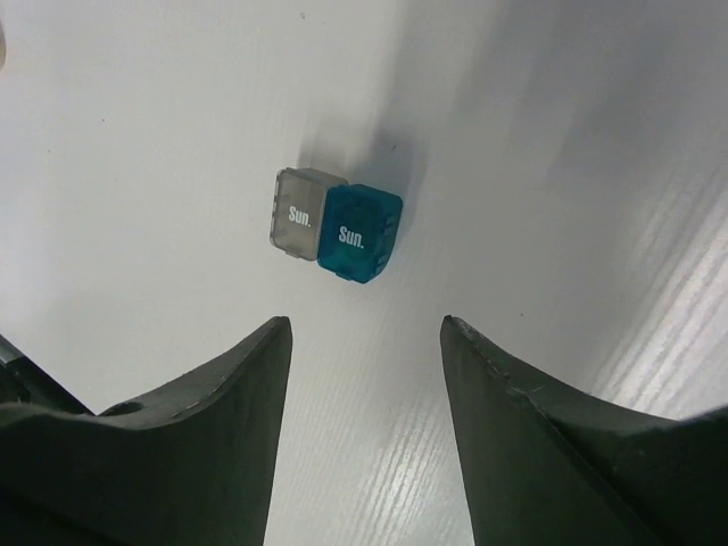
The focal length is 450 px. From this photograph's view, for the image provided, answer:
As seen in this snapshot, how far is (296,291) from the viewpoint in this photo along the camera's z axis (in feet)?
0.807

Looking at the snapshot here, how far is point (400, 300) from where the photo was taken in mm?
215

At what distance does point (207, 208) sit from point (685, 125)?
23.3cm

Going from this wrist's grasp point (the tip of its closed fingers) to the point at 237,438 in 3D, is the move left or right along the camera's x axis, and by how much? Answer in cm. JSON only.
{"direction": "left", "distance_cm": 2.6}

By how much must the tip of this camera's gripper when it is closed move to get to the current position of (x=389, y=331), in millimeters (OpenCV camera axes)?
(11, 11, 73)

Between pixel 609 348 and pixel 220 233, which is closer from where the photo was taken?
pixel 609 348

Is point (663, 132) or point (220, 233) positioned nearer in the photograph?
point (663, 132)

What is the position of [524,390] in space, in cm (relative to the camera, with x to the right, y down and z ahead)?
(3.0, 2.2, 8.5)

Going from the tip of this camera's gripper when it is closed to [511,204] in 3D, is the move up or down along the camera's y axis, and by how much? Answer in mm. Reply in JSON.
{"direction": "up", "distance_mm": 46}

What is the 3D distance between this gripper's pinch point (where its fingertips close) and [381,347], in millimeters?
81

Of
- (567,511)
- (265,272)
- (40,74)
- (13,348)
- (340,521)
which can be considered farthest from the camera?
(13,348)

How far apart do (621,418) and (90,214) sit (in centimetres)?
36.2

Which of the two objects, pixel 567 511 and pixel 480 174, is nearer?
pixel 567 511

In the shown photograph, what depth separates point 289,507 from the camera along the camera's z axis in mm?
300

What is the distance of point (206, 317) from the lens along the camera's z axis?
0.951 feet

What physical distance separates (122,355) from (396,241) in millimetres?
268

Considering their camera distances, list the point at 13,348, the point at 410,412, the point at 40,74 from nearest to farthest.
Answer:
the point at 410,412 < the point at 40,74 < the point at 13,348

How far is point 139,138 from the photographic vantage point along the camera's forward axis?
0.278m

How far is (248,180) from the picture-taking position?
0.797 ft

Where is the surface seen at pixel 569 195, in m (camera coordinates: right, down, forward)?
(0.076, -0.031, 0.168)

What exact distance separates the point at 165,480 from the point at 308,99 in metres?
0.189

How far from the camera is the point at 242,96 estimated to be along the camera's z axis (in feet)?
0.756

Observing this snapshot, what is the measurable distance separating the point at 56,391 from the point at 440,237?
1.435 feet

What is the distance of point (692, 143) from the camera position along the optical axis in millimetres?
146

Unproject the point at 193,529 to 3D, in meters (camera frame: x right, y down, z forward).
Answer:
(-0.030, 0.043, 0.075)

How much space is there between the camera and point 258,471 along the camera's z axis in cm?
10.7

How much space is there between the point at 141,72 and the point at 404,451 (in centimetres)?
26.6
